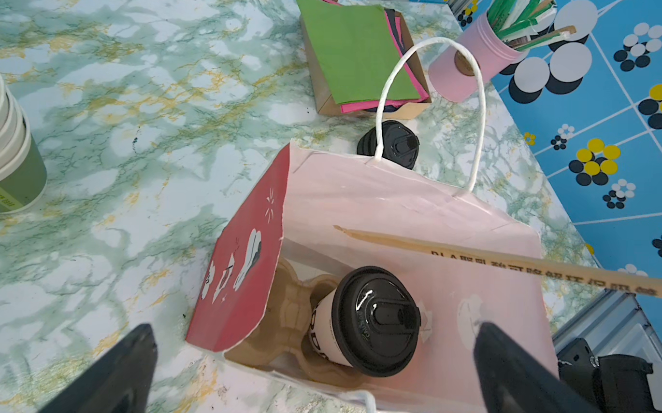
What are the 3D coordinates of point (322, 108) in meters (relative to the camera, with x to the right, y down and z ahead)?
(-0.014, -0.153, 0.515)

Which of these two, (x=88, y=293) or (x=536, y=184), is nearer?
(x=88, y=293)

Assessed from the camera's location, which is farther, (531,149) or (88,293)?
(531,149)

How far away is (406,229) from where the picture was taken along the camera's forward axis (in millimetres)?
309

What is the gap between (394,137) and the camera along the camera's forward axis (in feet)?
1.660

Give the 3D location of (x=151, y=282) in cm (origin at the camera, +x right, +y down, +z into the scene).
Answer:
(-20.1, 7.7, 36.7)

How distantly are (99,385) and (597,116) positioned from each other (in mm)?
890

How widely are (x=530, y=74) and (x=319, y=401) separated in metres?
0.786

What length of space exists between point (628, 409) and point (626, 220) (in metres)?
0.399

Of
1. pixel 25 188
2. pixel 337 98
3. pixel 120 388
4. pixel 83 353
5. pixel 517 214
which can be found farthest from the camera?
pixel 517 214

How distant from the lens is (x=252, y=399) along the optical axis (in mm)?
385

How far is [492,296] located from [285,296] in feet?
0.698

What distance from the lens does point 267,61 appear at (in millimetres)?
516

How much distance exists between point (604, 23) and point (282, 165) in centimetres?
79.1

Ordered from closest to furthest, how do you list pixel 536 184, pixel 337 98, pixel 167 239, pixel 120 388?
pixel 120 388 < pixel 167 239 < pixel 337 98 < pixel 536 184

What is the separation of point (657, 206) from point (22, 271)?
39.07 inches

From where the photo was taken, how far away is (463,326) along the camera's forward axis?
30.4 cm

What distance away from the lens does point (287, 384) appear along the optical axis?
0.405 m

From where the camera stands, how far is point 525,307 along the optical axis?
0.836ft

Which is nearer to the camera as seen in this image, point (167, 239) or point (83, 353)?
point (83, 353)

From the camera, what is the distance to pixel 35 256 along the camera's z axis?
32.7 centimetres

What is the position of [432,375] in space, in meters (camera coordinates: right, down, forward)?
(0.090, 0.139, 0.323)

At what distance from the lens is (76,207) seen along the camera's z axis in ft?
1.153
